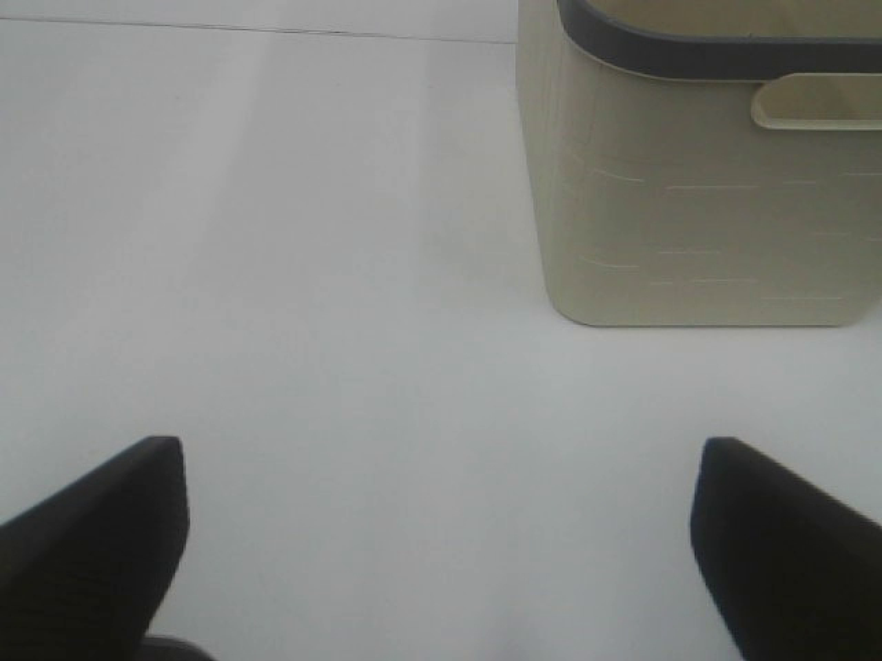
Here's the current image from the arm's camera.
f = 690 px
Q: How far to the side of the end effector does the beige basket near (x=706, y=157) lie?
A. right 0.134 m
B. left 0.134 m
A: A
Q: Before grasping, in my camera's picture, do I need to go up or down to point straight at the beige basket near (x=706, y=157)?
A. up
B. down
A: A
